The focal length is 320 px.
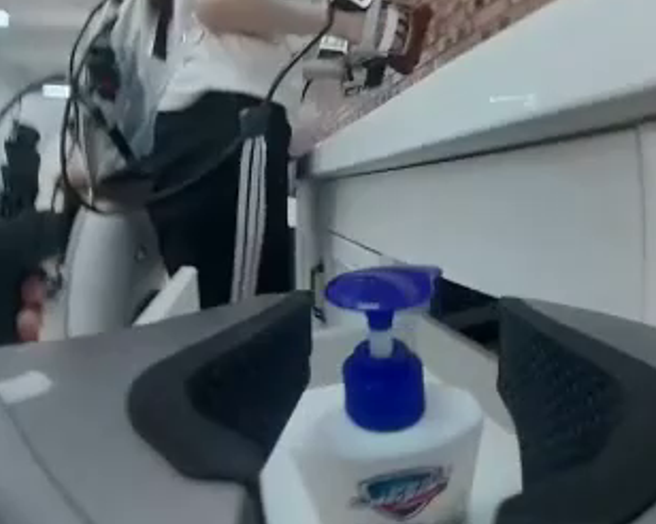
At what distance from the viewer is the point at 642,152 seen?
8.1 centimetres

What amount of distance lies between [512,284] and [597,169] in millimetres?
85

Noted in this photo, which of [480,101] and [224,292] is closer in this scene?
[480,101]

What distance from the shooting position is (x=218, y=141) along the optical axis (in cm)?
44.7

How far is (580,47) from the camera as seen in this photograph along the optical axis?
7.4cm

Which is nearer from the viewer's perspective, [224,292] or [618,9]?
[618,9]

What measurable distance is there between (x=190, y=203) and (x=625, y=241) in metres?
0.494

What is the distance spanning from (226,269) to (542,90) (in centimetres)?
49.0

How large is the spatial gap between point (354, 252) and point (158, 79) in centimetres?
41.9

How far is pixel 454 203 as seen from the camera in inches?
8.31

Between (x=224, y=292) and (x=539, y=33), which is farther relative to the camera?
(x=224, y=292)

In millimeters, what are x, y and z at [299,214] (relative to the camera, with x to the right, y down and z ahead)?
(-64, -101, 710)

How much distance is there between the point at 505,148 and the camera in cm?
15.0

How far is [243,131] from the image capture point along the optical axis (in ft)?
1.445

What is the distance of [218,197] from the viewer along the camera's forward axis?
1.540ft

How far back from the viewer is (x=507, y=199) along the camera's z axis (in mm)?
161

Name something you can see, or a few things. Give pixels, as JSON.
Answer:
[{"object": "blue pump", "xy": [384, 388]}]

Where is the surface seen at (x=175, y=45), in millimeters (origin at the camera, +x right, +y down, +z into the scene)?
(-271, -326, 442)
